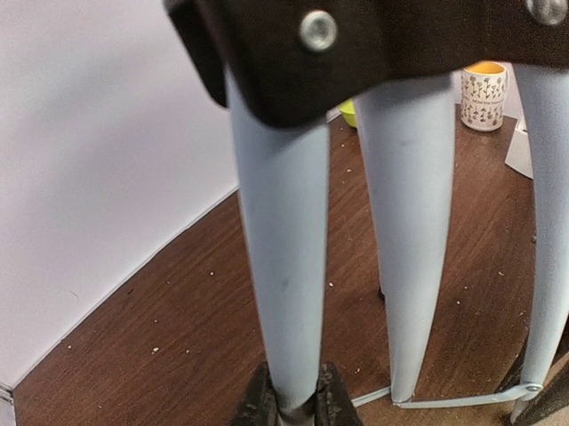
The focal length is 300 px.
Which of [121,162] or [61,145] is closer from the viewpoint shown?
[61,145]

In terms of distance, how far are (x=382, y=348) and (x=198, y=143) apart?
0.44 meters

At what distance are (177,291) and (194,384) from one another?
156 mm

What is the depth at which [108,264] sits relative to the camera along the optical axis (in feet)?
1.53

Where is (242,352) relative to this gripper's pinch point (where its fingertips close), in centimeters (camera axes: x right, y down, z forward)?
(-5.9, 9.9, 22.8)

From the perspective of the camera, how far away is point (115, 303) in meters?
0.44

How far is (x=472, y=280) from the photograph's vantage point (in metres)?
0.29

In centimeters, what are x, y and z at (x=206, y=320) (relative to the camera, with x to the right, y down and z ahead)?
(-11.2, 13.0, 36.7)

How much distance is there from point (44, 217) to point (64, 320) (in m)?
0.21

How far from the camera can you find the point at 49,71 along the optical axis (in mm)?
299

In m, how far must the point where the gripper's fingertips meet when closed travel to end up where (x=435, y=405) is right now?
0.22

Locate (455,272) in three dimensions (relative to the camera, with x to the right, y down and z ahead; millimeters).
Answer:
(190, 59, 310)

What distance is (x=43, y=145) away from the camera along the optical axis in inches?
13.09

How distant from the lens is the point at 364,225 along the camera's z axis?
15.92 inches

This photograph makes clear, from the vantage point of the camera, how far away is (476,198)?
375 mm

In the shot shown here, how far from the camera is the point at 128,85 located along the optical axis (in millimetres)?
389

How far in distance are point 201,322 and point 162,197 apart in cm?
24.5

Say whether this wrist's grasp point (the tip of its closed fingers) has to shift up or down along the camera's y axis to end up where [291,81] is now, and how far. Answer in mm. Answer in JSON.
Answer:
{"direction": "up", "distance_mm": 71}

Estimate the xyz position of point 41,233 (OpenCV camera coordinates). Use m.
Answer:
(-0.408, 0.020, 0.370)

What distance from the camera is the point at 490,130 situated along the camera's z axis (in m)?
0.46

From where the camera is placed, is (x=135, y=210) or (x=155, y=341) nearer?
(x=155, y=341)

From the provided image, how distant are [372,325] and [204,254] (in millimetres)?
282

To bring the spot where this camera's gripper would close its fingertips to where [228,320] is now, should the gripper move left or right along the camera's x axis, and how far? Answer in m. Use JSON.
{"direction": "left", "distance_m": 0.081}

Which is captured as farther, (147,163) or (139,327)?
(147,163)

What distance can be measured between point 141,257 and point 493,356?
552 mm
